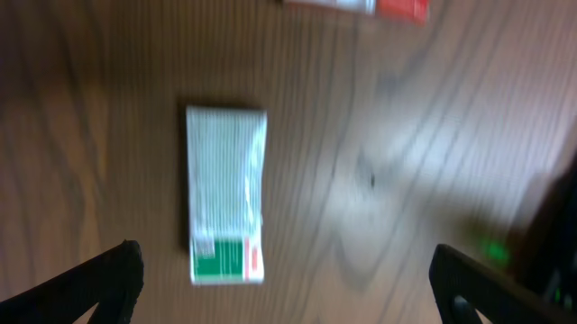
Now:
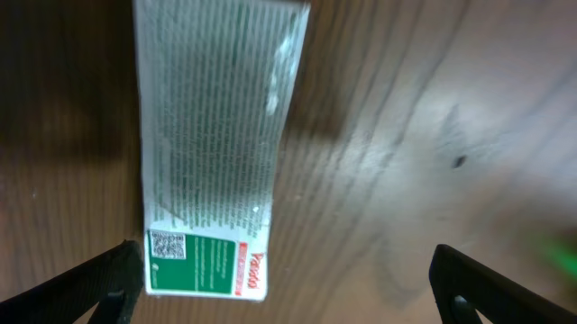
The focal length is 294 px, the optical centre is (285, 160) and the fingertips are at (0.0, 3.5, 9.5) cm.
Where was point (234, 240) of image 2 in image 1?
[241, 236]
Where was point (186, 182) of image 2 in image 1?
[213, 204]
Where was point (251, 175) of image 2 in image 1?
[248, 198]
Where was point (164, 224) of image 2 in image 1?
[202, 231]
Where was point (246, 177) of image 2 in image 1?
[245, 199]
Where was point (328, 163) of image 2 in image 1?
[293, 190]
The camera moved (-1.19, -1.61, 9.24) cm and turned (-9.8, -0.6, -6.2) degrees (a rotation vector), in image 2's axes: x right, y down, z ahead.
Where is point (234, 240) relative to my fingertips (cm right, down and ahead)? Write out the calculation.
Match in image 1: (241, 236)
Lens distortion: small
Corrected for the turn = (241, 236) rotated by (9.8, 0.6, 6.2) degrees = (240, 179)
Disparity in y = 179 - 240 = -61 px
Pixels from centre = 179 - 160 = 19 px
Depth = (focal length * move down - pixels from centre * move ahead) / disparity = (294 * (-1.61) - 19 * 9.24) / (-61) = (-473.34 - 175.56) / (-61) = -648.9 / (-61) = 10.6 cm
Right of the camera = (x - centre x) * depth / focal length = (234 - 285) * 10.6 / 294 = -1.8 cm
Down from the camera = (y - centre y) * depth / focal length = (240 - 160) * 10.6 / 294 = 2.9 cm
From the fingertips = (right, down, depth) - fingertips = (-1.8, 2.9, 10.6) - (0.0, 3.5, 9.5) = (-1.8, -0.6, 1.1) cm
Between the fingers? maybe
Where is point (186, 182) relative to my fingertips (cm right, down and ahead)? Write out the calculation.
Match in image 1: (213, 204)
Lens distortion: small
Corrected for the turn = (213, 204) rotated by (9.8, 0.6, 6.2) degrees = (215, 146)
Disparity in y = 146 - 182 = -36 px
Pixels from centre = 146 - 160 = -14 px
Depth = (focal length * move down - pixels from centre * move ahead) / disparity = (294 * (-1.61) - (-14) * 9.24) / (-36) = (-473.34 - (-129.36)) / (-36) = -343.98 / (-36) = 9.6 cm
Right of the camera = (x - centre x) * depth / focal length = (186 - 285) * 9.6 / 294 = -3.2 cm
Down from the camera = (y - centre y) * depth / focal length = (182 - 160) * 9.6 / 294 = 0.7 cm
From the fingertips = (right, down, depth) - fingertips = (-3.2, 0.7, 9.6) - (0.0, 3.5, 9.5) = (-3.2, -2.8, 0.1) cm
Between the fingers? no
